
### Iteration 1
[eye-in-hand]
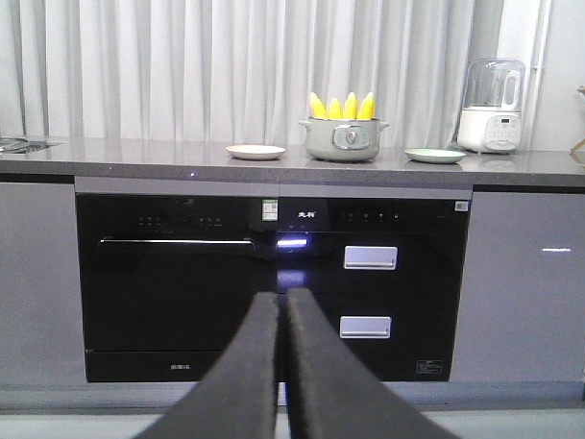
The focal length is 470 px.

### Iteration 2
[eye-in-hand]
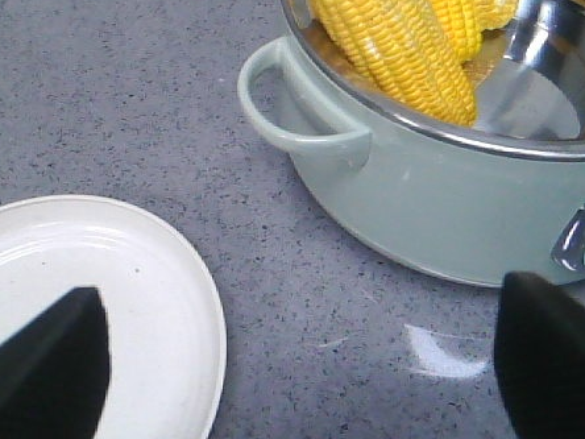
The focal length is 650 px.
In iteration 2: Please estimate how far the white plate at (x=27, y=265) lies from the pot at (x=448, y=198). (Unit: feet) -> around 0.8 feet
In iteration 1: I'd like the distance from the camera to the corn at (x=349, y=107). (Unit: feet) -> around 5.3 feet

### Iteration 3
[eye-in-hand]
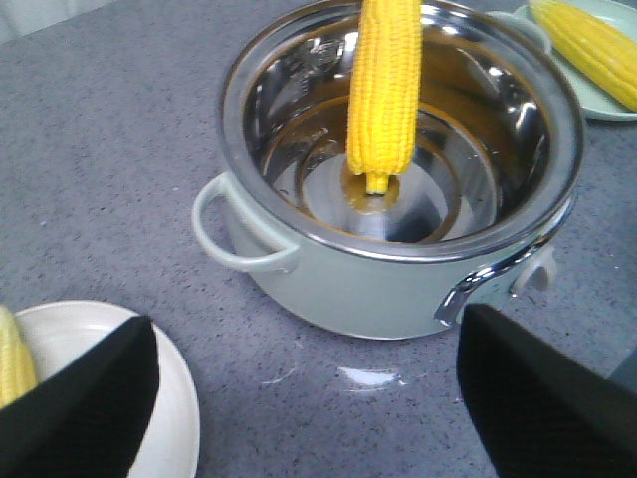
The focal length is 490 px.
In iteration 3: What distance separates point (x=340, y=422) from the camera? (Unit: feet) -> around 1.1 feet
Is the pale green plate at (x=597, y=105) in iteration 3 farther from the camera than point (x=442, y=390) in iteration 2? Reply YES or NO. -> YES
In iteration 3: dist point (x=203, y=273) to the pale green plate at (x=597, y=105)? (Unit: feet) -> around 1.4 feet
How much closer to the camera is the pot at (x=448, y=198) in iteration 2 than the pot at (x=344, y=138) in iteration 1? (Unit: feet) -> 3.8 feet
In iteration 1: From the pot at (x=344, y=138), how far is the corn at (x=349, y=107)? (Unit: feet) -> around 0.7 feet
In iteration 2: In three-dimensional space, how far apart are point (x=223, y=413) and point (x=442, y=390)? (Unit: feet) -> around 0.4 feet
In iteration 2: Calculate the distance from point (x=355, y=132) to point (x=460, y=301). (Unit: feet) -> around 0.5 feet
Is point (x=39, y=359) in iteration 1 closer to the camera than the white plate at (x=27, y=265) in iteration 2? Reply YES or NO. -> NO
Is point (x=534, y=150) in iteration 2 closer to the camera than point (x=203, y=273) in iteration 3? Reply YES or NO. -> YES
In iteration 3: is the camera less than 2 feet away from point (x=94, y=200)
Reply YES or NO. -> YES
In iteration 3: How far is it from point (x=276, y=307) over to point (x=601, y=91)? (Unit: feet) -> around 1.4 feet
